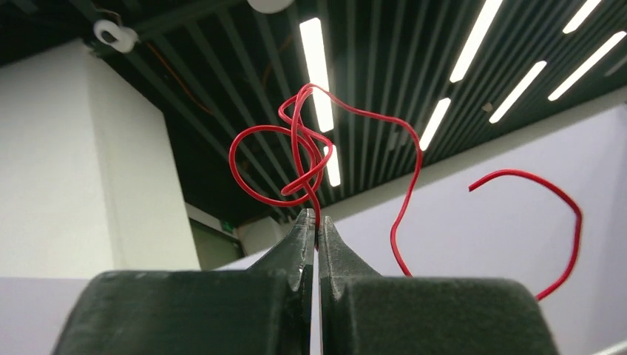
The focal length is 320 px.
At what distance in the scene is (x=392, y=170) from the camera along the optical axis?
4104 mm

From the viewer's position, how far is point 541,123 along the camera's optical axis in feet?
13.899

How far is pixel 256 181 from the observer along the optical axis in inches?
123.92

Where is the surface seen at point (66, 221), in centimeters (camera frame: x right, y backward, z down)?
(-77.1, -96.1, 12.4)

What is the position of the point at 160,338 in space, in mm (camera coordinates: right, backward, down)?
(-15, -30, 15)

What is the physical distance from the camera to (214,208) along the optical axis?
339.8cm

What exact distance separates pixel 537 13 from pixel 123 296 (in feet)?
10.281

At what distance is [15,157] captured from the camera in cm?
106.3

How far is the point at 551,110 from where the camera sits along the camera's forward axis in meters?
4.117

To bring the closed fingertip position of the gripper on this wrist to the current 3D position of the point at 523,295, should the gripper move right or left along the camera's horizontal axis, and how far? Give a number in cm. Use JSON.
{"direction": "right", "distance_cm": 2.3}

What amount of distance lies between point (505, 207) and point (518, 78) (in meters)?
3.011

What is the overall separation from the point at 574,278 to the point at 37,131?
1640 mm

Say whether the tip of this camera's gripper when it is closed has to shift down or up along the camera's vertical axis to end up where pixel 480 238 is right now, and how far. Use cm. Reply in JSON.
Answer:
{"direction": "down", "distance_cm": 11.8}

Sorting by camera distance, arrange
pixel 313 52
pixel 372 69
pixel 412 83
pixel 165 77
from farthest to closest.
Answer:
pixel 412 83 > pixel 372 69 > pixel 313 52 > pixel 165 77

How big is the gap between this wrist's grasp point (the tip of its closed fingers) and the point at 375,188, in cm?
430.3

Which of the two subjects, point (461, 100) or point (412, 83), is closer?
point (412, 83)

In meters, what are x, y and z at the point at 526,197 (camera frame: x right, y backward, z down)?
(0.505, -0.770, 0.041)

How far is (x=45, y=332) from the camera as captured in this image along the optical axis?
39.7 centimetres

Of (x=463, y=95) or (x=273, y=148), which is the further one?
(x=463, y=95)

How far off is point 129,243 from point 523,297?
116.7cm

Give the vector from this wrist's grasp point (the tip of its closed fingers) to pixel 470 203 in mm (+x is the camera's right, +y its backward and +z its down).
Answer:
(372, -630, 38)

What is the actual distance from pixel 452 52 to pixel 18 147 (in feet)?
8.456

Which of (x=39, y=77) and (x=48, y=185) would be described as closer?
(x=48, y=185)

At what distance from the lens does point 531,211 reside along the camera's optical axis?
0.758m

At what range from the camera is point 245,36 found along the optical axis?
5.322 feet

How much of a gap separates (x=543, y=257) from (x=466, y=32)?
199.2 centimetres

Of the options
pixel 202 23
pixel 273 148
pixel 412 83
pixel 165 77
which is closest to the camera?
pixel 202 23
